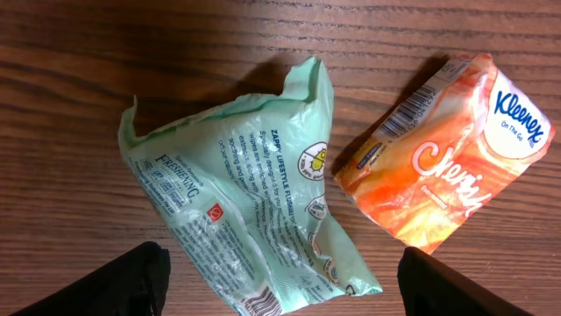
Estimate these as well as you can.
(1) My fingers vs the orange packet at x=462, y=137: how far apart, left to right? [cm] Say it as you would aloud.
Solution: right seven centimetres
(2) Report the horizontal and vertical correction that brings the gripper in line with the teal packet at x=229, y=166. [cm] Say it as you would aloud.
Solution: left two centimetres / up three centimetres
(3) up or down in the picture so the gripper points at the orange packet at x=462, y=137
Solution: up
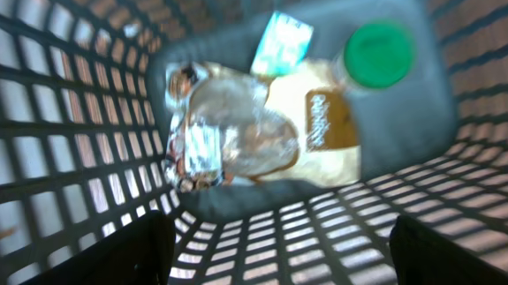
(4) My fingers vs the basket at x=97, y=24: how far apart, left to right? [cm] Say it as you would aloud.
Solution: left sixteen centimetres
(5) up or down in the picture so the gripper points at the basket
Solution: up
